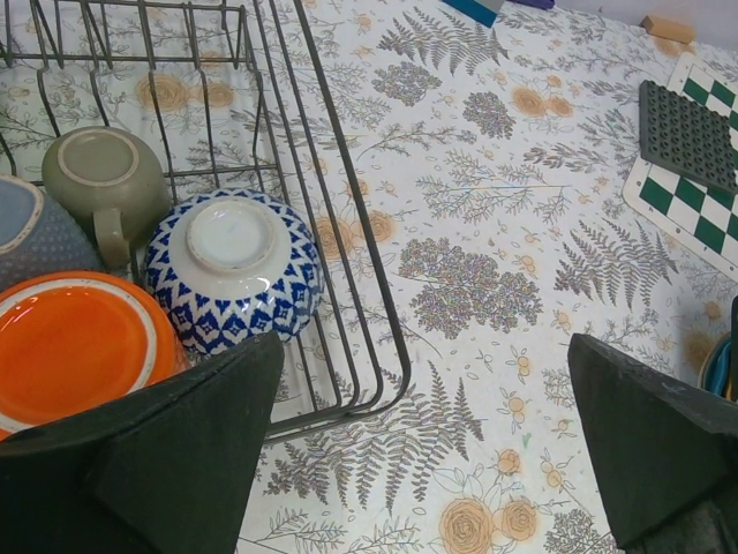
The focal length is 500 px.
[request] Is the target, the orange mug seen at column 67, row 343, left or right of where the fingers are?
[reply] Left.
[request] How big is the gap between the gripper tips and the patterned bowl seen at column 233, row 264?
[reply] 174 millimetres.
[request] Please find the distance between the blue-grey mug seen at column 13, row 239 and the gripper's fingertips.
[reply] 200 millimetres.
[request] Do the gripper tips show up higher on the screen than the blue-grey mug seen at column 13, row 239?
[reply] No.
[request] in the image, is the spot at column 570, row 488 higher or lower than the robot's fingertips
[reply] Lower.
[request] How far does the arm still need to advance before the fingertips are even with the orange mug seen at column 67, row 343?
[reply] 36 millimetres.
